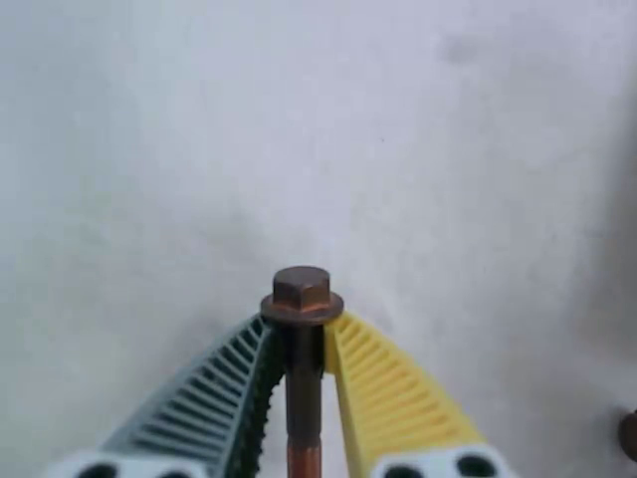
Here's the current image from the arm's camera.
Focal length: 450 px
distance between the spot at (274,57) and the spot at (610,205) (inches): 5.9
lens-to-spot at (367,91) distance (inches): 7.3
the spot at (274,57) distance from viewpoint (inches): 7.3
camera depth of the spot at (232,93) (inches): 7.1
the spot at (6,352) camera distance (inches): 6.0
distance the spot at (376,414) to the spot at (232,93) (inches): 5.5
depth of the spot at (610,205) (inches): 7.3
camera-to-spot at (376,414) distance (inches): 3.4
